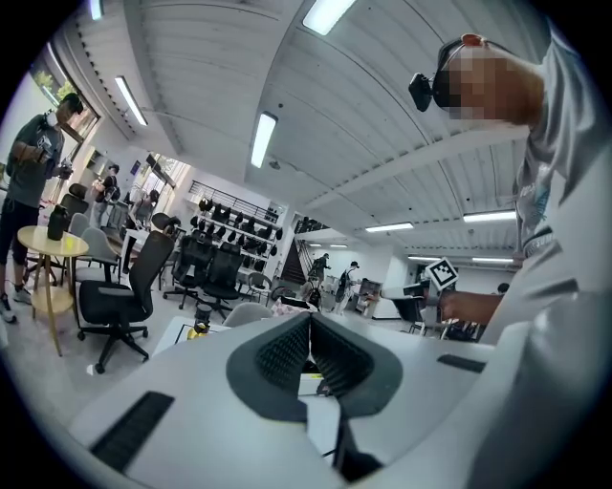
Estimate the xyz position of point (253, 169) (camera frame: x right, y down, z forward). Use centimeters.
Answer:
(-130.7, -178.0, 309.6)

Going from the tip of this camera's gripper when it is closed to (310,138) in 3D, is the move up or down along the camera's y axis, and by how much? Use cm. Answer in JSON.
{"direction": "up", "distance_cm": 163.7}

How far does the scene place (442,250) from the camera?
3903mm

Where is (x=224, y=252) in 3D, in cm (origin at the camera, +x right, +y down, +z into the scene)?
(-141.5, 14.1, 221.7)

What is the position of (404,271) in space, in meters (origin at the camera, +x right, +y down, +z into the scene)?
(3.560, 1.034, 4.821)

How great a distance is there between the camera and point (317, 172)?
2651 millimetres

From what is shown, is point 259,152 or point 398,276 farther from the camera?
point 398,276

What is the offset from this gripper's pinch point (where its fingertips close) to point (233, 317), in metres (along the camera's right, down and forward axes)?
(-0.483, 0.412, 0.689)

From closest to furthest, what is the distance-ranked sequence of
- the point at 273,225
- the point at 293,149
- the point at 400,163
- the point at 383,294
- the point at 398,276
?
the point at 383,294, the point at 400,163, the point at 293,149, the point at 273,225, the point at 398,276

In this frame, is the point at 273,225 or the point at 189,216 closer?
the point at 273,225

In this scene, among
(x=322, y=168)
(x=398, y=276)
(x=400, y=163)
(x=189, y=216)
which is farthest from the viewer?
(x=189, y=216)

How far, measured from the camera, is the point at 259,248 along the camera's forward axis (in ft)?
10.633

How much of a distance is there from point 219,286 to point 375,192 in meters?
3.284

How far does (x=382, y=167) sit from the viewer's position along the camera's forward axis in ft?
6.349

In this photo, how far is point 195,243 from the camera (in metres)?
1.732

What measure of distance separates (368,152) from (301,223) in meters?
3.957

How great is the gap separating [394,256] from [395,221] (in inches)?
68.82

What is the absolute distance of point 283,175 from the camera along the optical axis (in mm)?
3075

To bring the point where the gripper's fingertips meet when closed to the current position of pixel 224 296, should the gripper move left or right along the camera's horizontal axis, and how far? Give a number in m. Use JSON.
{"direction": "left", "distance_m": 1.143}

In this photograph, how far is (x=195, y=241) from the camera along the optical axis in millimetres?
1729

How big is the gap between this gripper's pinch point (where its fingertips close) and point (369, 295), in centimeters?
515.1

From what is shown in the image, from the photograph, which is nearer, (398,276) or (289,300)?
(289,300)

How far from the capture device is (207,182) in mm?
7136

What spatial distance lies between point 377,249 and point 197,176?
10184 mm

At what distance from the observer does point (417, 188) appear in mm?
2075

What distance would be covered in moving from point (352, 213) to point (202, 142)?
4.038 m

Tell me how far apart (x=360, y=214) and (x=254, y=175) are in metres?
2.953
